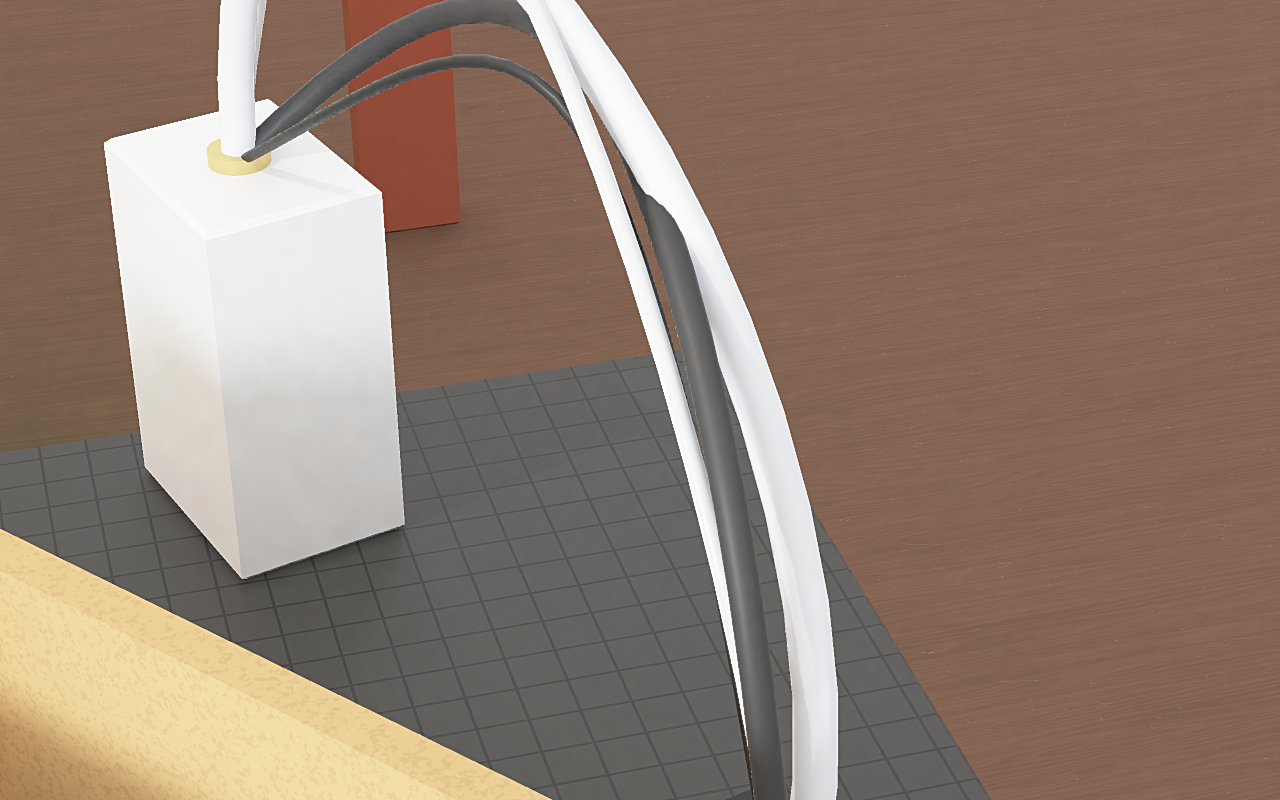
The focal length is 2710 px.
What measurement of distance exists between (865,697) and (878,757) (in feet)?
0.10

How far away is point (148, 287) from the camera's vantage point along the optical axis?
899 millimetres

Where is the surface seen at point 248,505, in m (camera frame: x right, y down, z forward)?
(-0.128, 0.035, 0.889)

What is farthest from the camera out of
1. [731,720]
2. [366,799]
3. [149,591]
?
[149,591]

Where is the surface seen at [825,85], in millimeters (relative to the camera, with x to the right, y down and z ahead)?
(219, -371, 3203)

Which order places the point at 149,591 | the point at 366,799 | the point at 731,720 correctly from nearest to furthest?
the point at 366,799, the point at 731,720, the point at 149,591

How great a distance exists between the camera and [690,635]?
0.87 metres

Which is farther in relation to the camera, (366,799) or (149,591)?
(149,591)

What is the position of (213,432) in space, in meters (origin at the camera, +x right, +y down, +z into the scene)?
(-0.139, 0.011, 0.883)

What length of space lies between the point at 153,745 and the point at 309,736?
6.4cm

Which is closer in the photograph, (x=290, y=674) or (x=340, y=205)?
(x=290, y=674)

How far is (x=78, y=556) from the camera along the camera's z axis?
91.7cm

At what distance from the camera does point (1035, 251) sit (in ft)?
9.31

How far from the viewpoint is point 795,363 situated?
264.4cm

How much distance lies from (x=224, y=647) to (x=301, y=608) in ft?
0.73

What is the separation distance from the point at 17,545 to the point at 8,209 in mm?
2319

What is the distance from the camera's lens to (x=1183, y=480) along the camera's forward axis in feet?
8.05

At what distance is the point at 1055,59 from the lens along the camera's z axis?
3259 millimetres

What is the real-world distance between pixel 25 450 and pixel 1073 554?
4.944 ft

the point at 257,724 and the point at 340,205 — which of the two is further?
the point at 340,205

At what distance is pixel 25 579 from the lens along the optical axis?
2.277ft

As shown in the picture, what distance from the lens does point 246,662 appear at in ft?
2.17

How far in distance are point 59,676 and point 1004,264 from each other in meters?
2.19
